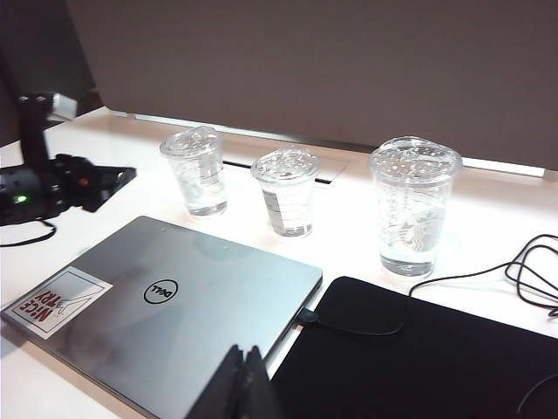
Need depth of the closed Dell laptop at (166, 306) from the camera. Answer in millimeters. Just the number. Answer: 451
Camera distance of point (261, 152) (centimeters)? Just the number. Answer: 83.5
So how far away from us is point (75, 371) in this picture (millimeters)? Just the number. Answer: 410
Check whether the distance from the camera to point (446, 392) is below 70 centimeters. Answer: Yep.
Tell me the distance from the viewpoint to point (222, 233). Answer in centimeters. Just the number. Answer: 59.7
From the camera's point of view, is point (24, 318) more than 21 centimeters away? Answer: Yep.
